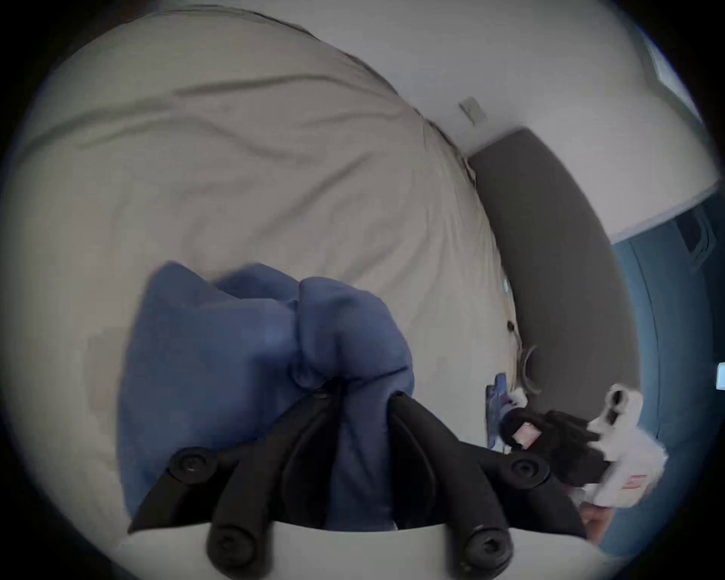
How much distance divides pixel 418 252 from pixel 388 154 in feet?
0.751

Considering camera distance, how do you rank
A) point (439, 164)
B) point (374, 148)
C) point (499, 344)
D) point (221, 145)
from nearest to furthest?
point (221, 145)
point (374, 148)
point (499, 344)
point (439, 164)

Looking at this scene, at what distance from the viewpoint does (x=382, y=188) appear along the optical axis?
316mm

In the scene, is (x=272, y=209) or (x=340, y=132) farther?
(x=340, y=132)

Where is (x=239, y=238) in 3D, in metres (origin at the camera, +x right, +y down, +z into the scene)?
(-0.098, -0.042, 0.150)

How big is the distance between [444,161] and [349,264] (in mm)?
795

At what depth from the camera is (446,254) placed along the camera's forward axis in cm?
40.4

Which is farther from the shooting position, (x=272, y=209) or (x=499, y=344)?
(x=499, y=344)

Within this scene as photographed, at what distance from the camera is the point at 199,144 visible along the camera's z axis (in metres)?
0.135

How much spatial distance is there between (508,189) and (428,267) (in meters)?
0.910

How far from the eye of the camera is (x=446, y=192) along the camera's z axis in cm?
56.8

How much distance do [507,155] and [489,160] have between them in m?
0.115

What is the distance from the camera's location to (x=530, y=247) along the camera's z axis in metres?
0.699

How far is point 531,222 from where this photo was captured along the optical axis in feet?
2.325

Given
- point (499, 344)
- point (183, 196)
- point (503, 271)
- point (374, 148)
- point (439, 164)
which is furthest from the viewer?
point (503, 271)

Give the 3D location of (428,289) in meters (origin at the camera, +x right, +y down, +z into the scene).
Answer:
(0.098, -0.002, 0.311)

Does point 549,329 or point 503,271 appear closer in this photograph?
point 549,329

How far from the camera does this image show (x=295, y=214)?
0.635 ft

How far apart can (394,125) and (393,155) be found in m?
0.196

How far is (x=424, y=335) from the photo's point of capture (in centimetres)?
27.3

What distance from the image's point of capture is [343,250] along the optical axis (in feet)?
0.727

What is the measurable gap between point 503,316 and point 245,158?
0.766m

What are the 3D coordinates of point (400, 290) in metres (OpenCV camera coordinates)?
(0.047, 0.000, 0.265)
